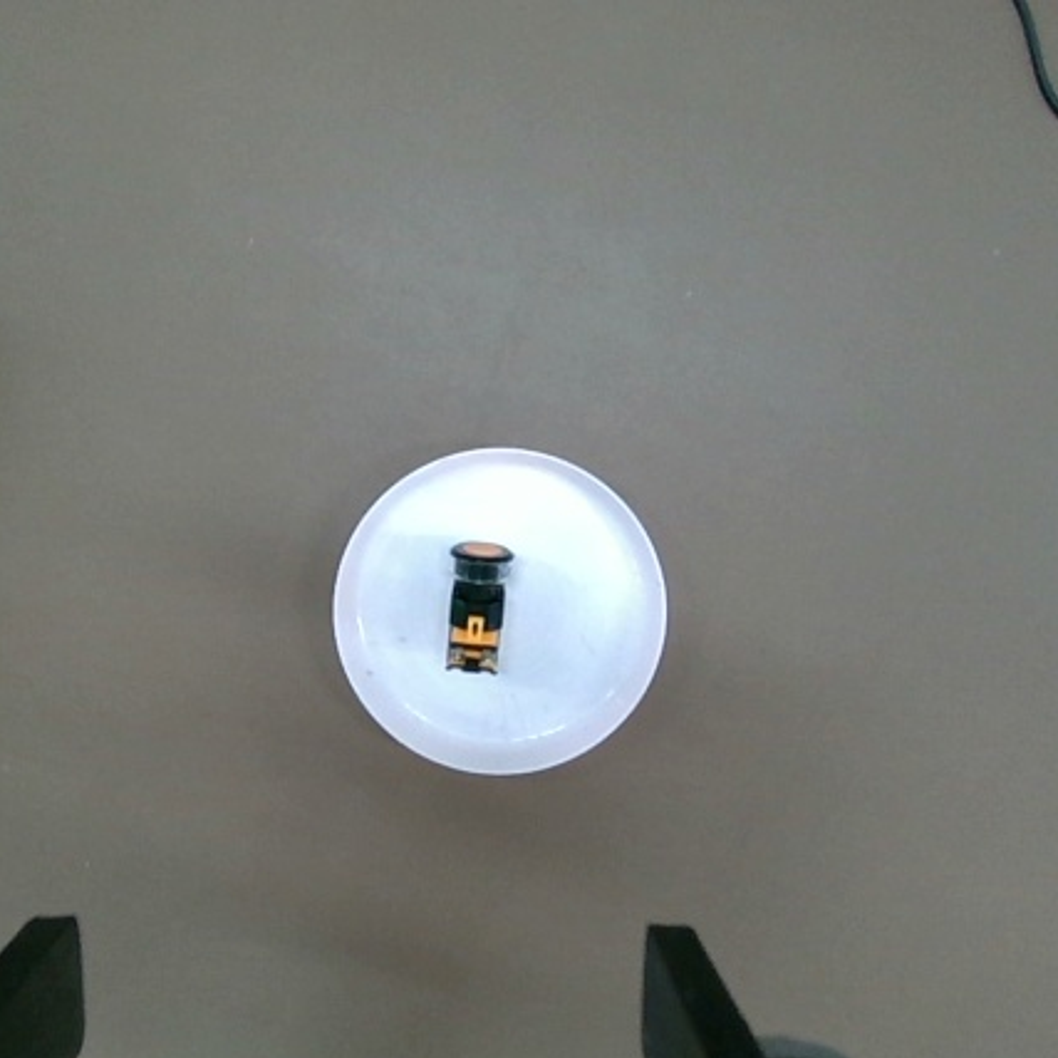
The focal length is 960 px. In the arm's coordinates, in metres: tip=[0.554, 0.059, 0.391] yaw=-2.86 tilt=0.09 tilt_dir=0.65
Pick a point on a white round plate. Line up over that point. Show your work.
White round plate: pixel (585, 588)
Spot straight below the gripper: (463, 611)
Offset right in the image: about 0.068 m
Offset up in the image: about 0.007 m
Image right, in the arm's axes = (cos(yaw), sin(yaw)) = (cos(-2.86), sin(-2.86)) = (-0.961, -0.278)
Image up, in the arm's axes = (-sin(yaw), cos(yaw)) = (0.278, -0.961)
Move = offset right * image right + offset up * image up = 0.068 * (-0.961, -0.278) + 0.007 * (0.278, -0.961) = (-0.063, -0.026) m
Goal = tip + move = (0.554, 0.059) + (-0.063, -0.026) = (0.491, 0.033) m
Length of the move = sqrt((-0.063)^2 + (-0.026)^2) = 0.068 m
Lined up to begin with (within 0.02 m)? 0.068 >= 0.02, so no
